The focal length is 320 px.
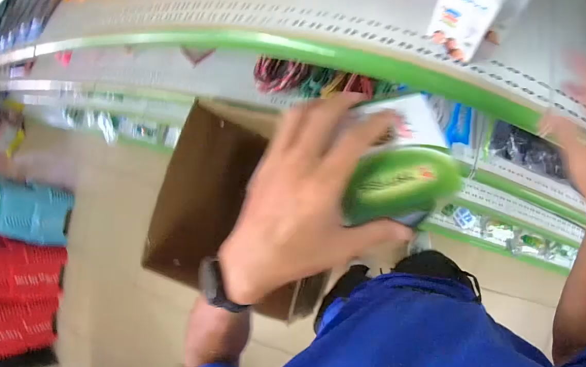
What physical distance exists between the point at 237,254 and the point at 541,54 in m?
0.486

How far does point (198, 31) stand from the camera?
46.8 centimetres

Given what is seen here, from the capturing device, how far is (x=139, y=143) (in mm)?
1974

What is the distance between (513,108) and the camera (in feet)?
1.174

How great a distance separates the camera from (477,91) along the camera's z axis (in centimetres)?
37.0

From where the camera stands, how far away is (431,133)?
0.797 feet

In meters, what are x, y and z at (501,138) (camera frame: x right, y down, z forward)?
(0.442, -0.116, 0.579)

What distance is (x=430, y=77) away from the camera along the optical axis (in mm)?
373

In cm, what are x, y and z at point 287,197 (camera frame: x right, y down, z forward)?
(-0.4, 0.9, 21.8)

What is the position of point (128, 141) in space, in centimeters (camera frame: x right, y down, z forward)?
(-116.9, -33.0, 200.3)

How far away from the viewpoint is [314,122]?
0.232 metres

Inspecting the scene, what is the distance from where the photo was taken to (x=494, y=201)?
0.954 metres

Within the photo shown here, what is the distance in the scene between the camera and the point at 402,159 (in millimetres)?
232
